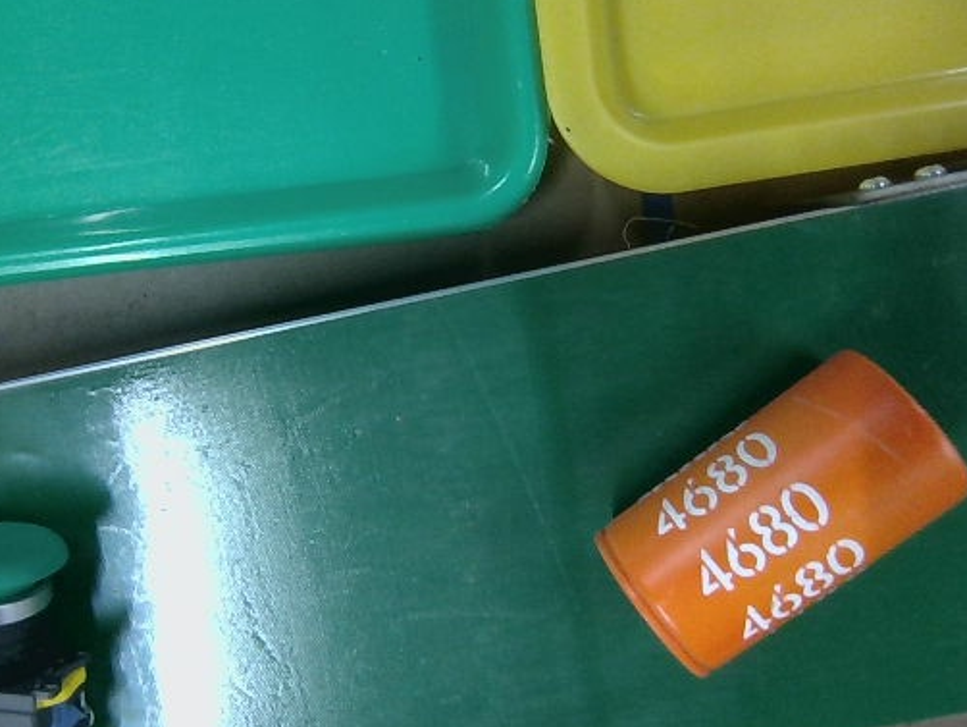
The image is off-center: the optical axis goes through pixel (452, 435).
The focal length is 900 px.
Express the location of the orange cylinder relative to the camera as a 3D vector in inches, with the axes being x right, y down, z forward. (3.6, 0.3, 8.2)
